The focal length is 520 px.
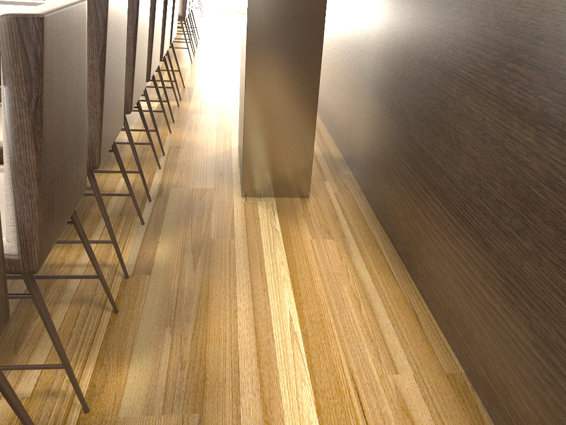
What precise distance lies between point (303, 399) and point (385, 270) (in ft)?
2.30

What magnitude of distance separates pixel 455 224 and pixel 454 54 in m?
0.50

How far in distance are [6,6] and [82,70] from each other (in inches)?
48.1

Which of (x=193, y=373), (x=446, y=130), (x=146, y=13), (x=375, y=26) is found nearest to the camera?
(x=193, y=373)

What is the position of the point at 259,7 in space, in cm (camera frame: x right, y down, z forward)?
(-9, -81, 203)

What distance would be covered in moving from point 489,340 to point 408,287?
50cm

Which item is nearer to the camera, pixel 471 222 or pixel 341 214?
pixel 471 222

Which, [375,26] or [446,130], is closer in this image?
[446,130]

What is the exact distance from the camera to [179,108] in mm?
3621

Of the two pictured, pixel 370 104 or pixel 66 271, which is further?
pixel 370 104

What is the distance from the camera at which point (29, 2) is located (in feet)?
7.55

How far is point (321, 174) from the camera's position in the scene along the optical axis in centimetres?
270

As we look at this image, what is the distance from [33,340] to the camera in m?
1.48

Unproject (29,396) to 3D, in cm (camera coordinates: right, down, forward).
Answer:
(-62, 45, 131)

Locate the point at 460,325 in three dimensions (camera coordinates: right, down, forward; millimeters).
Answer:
(502, 318, 1493)

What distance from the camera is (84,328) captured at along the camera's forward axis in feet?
5.05

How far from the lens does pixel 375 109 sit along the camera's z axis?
2.32 meters

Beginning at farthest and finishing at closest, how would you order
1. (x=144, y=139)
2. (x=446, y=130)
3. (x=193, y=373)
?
(x=144, y=139), (x=446, y=130), (x=193, y=373)

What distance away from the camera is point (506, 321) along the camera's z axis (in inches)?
49.3

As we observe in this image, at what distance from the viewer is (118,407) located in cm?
129

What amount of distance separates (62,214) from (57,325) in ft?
1.61

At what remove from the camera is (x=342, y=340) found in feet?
5.11

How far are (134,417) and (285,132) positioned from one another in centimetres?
135
